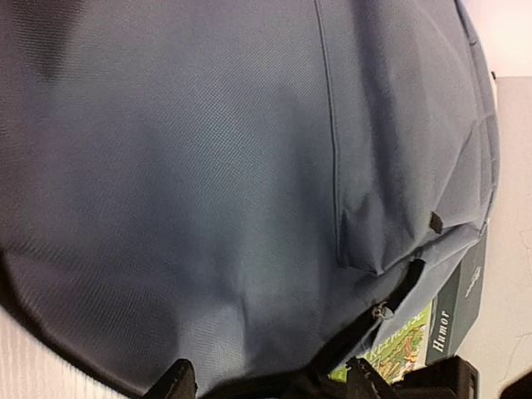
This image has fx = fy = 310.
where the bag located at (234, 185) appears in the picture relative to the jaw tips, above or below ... Above
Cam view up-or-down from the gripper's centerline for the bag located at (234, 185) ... Up
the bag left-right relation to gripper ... Left
